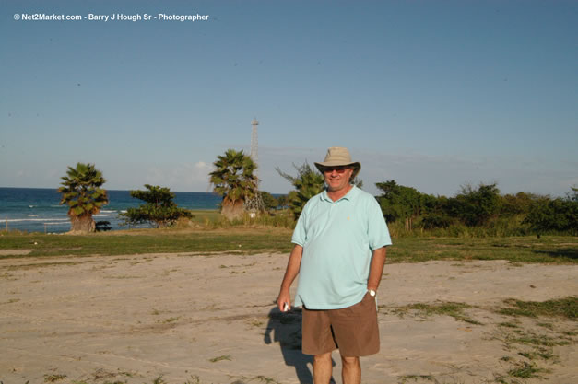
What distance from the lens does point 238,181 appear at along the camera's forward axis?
31516mm

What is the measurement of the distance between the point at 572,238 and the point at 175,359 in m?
18.6

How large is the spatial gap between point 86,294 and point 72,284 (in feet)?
3.69

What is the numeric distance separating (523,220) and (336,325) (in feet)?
72.6

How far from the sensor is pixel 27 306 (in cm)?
735

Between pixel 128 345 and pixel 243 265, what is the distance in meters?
6.56

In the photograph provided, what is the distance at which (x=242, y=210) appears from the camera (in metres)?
31.9

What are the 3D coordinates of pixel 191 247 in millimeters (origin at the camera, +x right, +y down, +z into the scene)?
(-3545, 2006, 16953)

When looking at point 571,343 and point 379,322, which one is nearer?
point 571,343

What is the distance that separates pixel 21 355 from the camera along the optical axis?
4.85 meters

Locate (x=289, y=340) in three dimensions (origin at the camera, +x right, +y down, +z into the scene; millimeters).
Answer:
(0, 1714, 5398)

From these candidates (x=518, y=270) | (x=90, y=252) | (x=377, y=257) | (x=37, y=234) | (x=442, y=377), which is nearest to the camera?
(x=377, y=257)

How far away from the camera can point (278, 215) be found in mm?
32219

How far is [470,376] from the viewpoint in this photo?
13.7ft

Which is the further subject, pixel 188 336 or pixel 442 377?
pixel 188 336

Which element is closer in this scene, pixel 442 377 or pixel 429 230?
pixel 442 377

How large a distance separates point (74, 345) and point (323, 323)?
327cm

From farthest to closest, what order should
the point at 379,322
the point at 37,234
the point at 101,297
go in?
the point at 37,234, the point at 101,297, the point at 379,322

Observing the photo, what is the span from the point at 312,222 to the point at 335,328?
0.80m

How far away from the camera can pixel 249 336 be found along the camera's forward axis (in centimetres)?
555

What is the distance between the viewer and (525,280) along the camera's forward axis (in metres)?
8.95

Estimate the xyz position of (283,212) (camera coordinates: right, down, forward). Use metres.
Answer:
(-0.41, 1.49, 34.25)

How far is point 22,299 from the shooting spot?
7828mm
